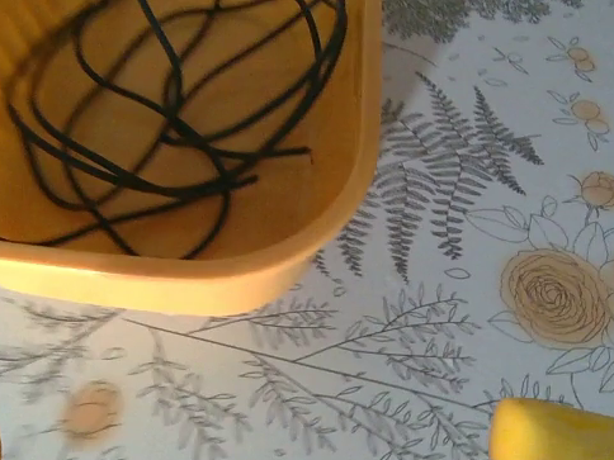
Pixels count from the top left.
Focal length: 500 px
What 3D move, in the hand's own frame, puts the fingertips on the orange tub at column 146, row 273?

Left by 2.4 centimetres, up by 1.3 centimetres, forward by 3.8 centimetres.

